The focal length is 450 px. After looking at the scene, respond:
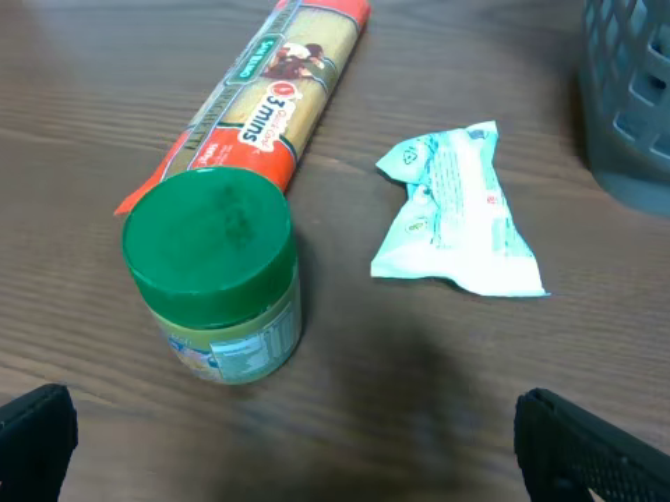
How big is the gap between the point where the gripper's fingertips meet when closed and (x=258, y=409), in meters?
0.123

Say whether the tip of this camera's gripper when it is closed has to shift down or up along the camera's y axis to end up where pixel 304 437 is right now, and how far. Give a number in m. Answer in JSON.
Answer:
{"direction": "down", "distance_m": 0.049}

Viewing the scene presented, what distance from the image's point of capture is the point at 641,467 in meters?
0.065

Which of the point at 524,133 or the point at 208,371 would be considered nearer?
the point at 208,371

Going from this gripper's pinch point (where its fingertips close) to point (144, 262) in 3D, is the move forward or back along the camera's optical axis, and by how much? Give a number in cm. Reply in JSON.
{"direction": "forward", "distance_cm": 6.2}

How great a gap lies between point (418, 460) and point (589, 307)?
125mm

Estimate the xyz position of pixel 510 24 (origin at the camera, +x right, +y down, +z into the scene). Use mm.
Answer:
(164, -214, 443)

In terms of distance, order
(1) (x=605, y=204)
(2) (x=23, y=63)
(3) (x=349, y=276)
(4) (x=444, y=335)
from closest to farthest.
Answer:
(4) (x=444, y=335)
(3) (x=349, y=276)
(1) (x=605, y=204)
(2) (x=23, y=63)

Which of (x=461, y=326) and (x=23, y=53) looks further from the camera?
(x=23, y=53)

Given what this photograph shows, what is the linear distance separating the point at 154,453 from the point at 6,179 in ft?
0.783

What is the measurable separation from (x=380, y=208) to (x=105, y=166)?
0.198 meters

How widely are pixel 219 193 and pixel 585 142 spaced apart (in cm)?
27.1

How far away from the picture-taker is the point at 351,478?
191mm

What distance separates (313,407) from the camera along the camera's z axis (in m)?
0.209

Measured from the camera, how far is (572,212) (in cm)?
29.0

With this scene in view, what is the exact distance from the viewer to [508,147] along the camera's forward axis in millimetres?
328

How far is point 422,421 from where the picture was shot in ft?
0.680

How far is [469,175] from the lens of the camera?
243 millimetres

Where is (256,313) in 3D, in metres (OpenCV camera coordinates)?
(-0.030, 0.024, 0.170)

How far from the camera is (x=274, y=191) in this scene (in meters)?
0.180

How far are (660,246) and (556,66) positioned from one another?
0.638 feet

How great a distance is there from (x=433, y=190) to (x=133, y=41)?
0.361m

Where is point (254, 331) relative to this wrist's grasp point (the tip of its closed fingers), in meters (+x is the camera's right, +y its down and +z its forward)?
(-0.022, -0.002, 0.083)

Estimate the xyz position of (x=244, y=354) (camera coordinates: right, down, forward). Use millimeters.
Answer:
(-38, 43, 186)

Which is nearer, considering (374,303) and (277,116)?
(374,303)

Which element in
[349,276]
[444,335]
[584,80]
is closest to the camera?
[444,335]

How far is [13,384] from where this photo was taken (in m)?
0.210
